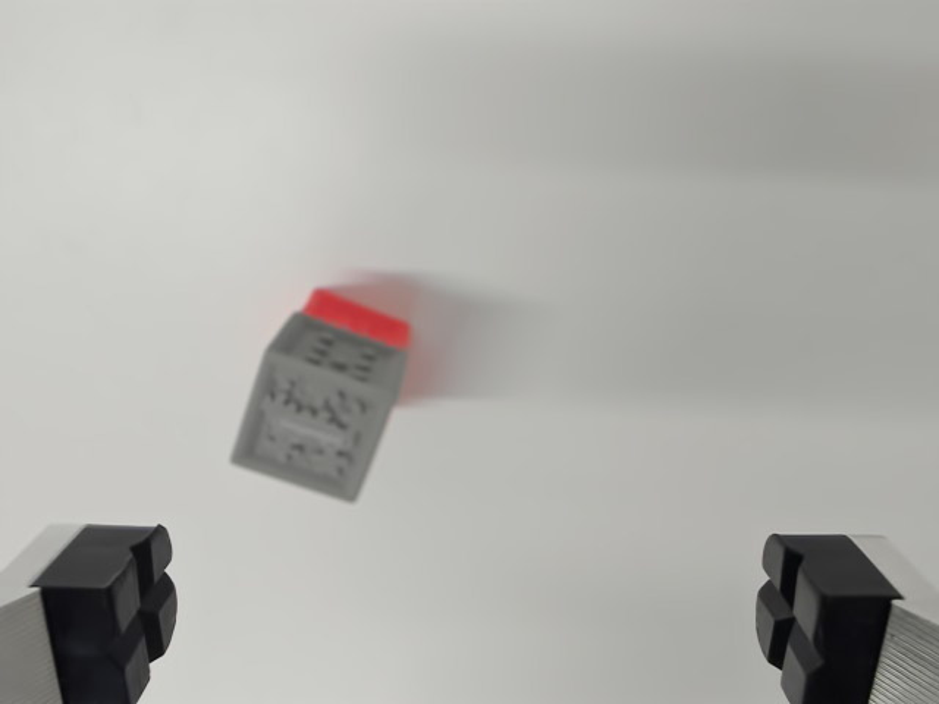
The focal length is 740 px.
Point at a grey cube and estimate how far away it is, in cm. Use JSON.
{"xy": [327, 385], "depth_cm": 30.1}
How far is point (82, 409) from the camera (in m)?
0.41
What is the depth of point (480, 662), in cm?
47.6
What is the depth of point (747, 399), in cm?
41.6
